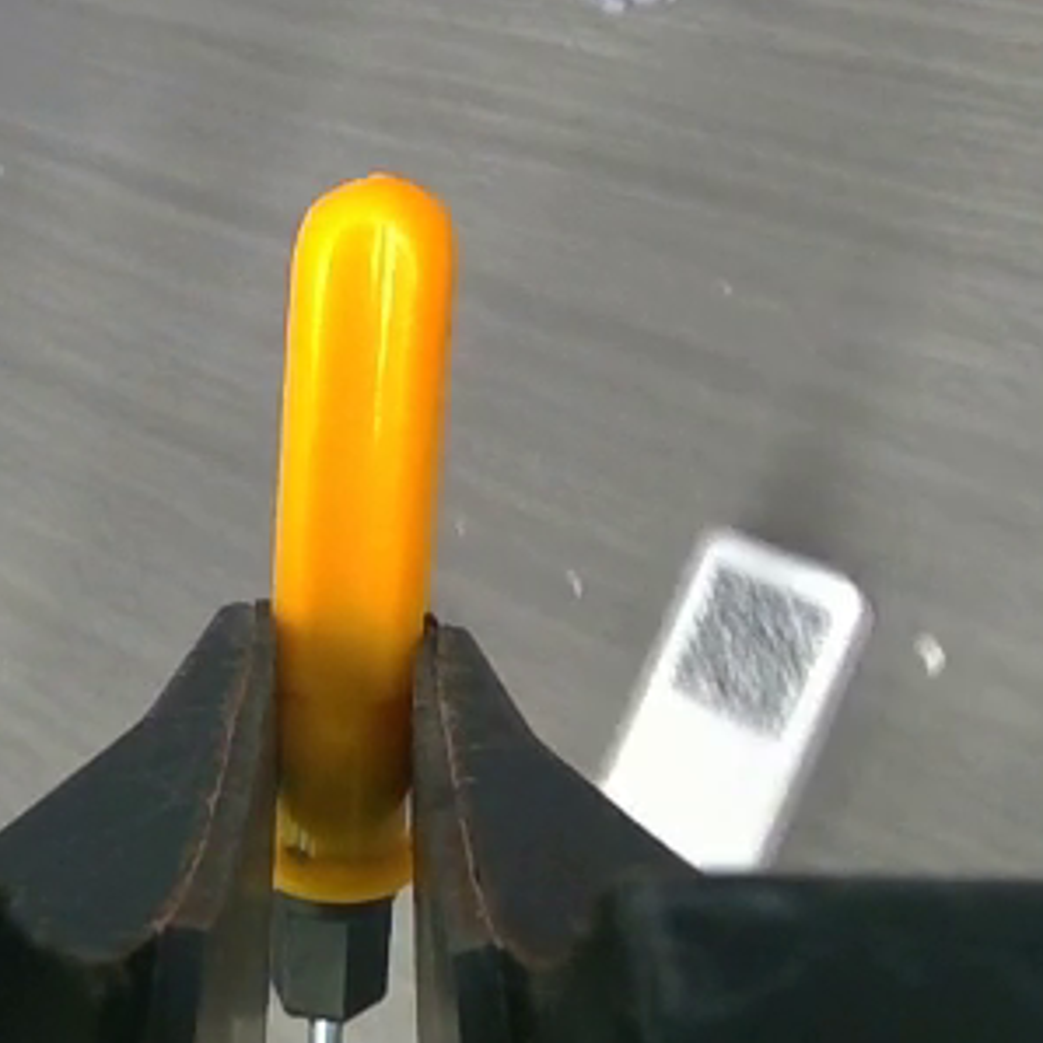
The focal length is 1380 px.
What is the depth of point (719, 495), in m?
0.31
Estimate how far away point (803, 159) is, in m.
0.32
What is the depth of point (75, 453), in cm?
40.1
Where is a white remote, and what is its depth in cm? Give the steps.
Location: (761, 642)
Endpoints: (649, 669), (816, 741)
Size in the image = sqrt((816 - 649)**2 + (741 - 669)**2) = 182 px
Actual size ~ 3.7 cm
Distance = focal length * actual size / size in the image = 1380 * 3.7 / 182 = 28.1 cm
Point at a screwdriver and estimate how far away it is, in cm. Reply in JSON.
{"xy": [372, 267], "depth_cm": 12.7}
